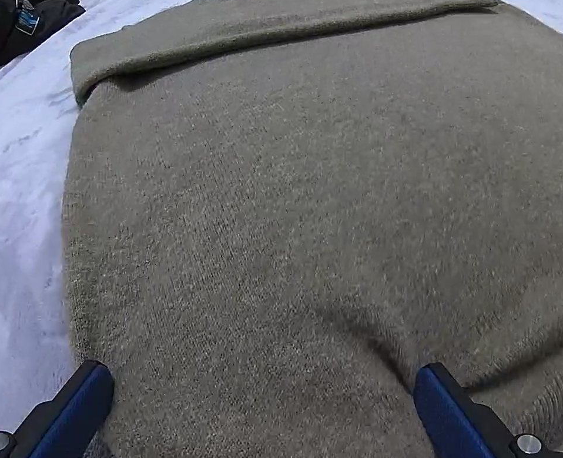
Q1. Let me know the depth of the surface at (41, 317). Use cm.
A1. Close to 10.4 centimeters.

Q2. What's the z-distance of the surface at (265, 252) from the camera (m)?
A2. I'd say 0.115 meters.

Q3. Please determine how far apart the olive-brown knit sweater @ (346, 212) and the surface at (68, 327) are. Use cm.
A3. 10.2 centimeters

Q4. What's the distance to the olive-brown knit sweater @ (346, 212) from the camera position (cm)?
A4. It's 12.3 centimeters away.

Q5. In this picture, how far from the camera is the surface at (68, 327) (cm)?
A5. Looks like 10.1 centimeters.

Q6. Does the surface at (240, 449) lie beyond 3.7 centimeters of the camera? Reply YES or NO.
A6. YES

